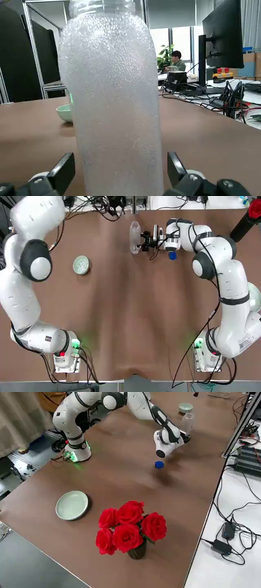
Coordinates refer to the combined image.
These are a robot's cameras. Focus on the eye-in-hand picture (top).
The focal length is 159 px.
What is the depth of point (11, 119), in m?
0.74
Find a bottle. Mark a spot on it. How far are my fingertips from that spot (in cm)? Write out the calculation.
Where the fingertips would meet: pixel (122, 154), depth ≈ 15.6 cm
Bottle: pixel (114, 102), depth ≈ 11.9 cm
Ahead = object depth - fingertip depth = 11.9 - 15.6 = -3.7 cm
Right of the fingertips ≈ -0.4 cm
Down from the fingertips ≈ -5.2 cm
Straight-line distance = √(ahead² + right² + down²) = √((-3.7)² + (-0.4)² + (-5.2)²) = 6.4 cm
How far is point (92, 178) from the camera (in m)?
0.14
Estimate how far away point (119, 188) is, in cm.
13.2
